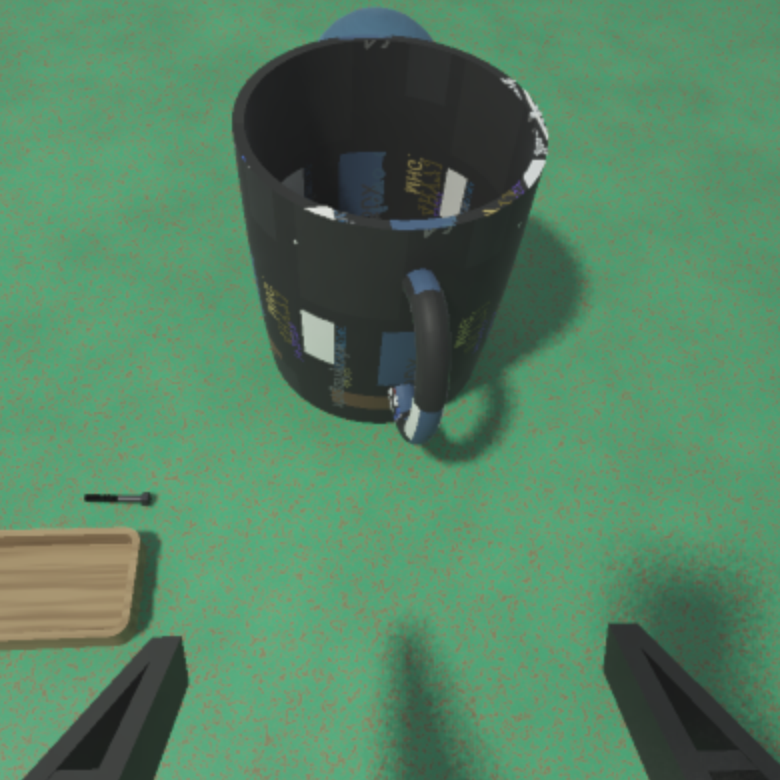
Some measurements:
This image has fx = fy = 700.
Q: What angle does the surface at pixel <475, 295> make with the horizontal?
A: 89 deg
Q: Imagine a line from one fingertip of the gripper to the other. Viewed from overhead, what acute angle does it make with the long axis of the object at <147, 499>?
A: 1 deg
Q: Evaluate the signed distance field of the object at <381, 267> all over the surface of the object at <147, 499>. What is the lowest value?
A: 6.7 centimetres
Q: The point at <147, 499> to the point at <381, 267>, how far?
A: 11.6 centimetres
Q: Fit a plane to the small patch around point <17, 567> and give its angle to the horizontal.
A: 0 deg
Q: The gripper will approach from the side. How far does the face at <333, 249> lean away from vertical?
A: 0 deg
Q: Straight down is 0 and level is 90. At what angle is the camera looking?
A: 37 deg
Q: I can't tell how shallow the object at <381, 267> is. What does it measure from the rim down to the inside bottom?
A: 9.3 centimetres
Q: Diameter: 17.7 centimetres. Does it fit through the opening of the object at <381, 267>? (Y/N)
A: N
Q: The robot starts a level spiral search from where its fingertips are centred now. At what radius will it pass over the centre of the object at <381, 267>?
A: 16.3 centimetres
